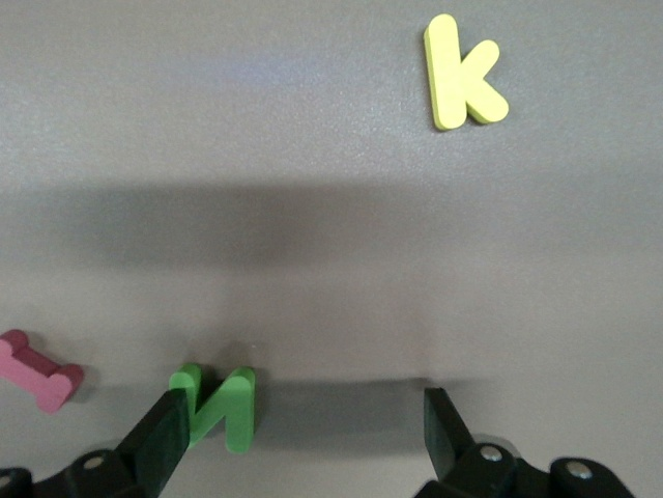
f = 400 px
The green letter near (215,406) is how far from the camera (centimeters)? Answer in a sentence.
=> The green letter near (215,406) lies at roughly 14.2 centimeters from the camera.
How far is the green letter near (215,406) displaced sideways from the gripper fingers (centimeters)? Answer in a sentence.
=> The left-right offset of the green letter near (215,406) with respect to the end effector is 3.1 centimeters to the left.
